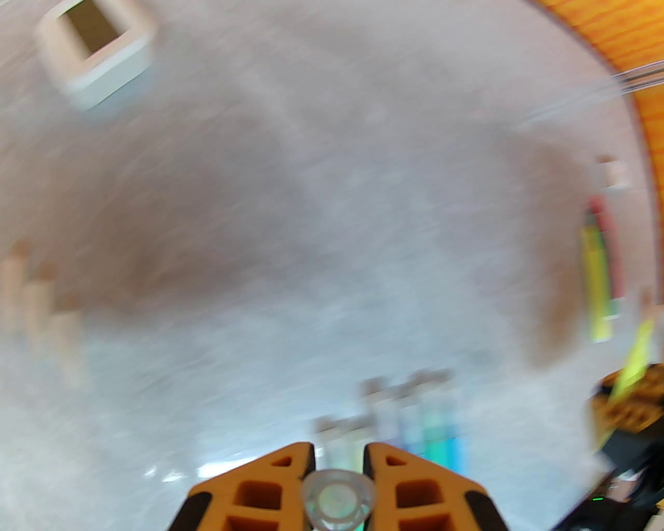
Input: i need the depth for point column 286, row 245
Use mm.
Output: 171 millimetres.
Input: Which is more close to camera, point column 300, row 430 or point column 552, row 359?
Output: Point column 300, row 430.
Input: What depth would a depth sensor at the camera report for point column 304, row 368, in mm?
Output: 174 millimetres.
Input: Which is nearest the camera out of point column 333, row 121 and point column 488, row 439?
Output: Point column 333, row 121.
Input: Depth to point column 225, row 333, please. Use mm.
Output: 161 millimetres.
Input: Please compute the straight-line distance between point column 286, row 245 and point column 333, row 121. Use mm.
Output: 75 millimetres.
